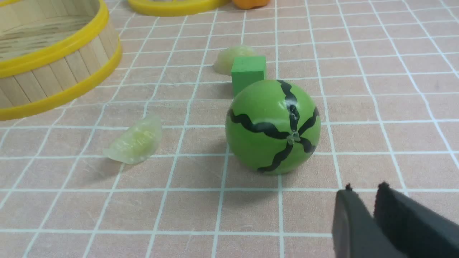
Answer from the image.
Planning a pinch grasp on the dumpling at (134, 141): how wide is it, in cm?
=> Approximately 3.4 centimetres.
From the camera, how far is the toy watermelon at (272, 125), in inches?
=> 9.2 inches or so.
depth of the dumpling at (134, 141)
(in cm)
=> Roughly 30.8 centimetres.
